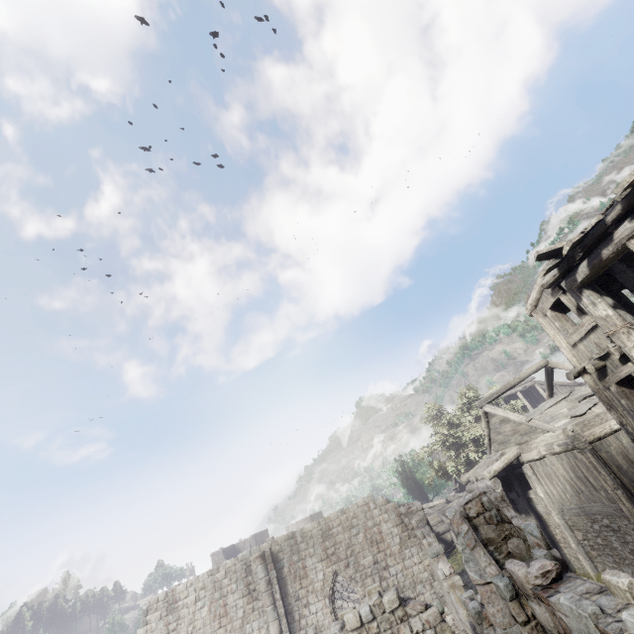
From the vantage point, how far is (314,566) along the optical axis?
19.0 meters

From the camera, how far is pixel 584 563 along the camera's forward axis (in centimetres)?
1436

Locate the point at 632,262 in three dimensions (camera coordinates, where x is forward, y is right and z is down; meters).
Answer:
(9.81, 9.77, -1.70)

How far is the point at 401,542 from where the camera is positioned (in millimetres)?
19094

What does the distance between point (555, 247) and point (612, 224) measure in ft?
4.25

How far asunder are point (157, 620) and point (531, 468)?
22.9 m

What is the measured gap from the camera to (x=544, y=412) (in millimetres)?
15039

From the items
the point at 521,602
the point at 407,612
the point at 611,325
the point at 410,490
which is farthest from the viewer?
the point at 410,490

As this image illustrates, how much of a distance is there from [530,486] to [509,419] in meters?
4.60

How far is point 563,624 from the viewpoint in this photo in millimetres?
4879

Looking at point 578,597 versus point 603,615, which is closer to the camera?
point 603,615

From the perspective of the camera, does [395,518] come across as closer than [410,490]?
Yes

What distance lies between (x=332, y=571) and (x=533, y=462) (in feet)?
42.5

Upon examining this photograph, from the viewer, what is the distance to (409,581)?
18.1 metres

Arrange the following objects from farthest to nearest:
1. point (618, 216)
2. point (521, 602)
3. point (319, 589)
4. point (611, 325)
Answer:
1. point (319, 589)
2. point (611, 325)
3. point (618, 216)
4. point (521, 602)

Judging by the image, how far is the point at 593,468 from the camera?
12195 mm

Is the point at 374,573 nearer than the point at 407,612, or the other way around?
the point at 407,612

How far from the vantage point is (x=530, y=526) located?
6582mm

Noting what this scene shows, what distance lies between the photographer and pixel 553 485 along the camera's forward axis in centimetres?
1519

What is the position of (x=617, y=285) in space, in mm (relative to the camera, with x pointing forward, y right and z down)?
(11688, 11085, -1150)

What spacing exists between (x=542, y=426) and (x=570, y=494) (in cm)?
317

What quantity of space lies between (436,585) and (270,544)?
9.78 metres

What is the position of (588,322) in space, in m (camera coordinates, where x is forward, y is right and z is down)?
(9.67, 8.30, 0.17)
